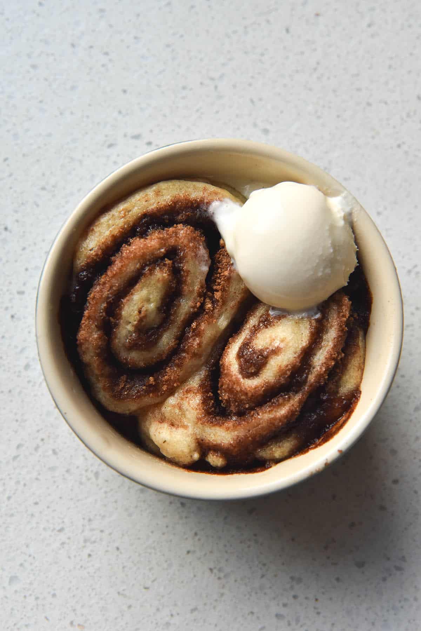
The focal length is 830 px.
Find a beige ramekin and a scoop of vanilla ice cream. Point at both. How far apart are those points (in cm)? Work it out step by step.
Beige ramekin: pixel (228, 171), depth: about 25.2 cm
Scoop of vanilla ice cream: pixel (288, 243), depth: about 23.1 cm
Difference across the image: about 2.9 cm
Depth difference = 25.2 - 23.1 = 2.1 cm
Distance = sqrt(difference across the image^2 + depth difference^2) = sqrt(2.9^2 + 2.1^2) = 3.6 cm
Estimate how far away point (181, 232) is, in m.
0.238
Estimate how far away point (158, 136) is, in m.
0.284
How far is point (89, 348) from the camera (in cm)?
23.8
